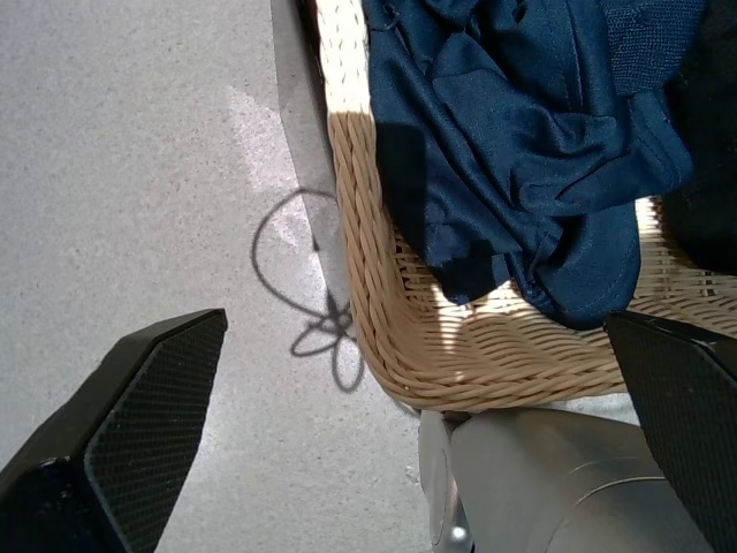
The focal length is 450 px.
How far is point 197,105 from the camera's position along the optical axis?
0.582m

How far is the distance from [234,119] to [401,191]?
0.441 m

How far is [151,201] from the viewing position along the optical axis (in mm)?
593

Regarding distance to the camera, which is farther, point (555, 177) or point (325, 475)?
point (325, 475)

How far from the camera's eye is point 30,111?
23.02 inches

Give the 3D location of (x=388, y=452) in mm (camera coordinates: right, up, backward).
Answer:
(32, -234, -615)

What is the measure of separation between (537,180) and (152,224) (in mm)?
532

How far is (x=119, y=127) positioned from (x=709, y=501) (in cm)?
67.7

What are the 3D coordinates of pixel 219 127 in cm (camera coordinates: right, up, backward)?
(-18.9, 19.9, -58.4)

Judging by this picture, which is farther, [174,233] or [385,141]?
[174,233]

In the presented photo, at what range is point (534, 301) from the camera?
238mm

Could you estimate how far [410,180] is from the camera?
21.7cm

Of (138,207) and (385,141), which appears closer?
(385,141)

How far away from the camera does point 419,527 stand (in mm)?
625

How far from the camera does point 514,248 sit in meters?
0.228

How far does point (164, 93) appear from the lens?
22.84 inches

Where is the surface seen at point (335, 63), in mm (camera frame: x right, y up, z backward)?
(-13, 93, -194)

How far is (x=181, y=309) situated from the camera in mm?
605

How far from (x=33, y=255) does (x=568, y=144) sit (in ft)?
2.201

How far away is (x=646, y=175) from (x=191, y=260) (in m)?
0.530

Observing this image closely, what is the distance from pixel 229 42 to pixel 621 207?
21.08 inches
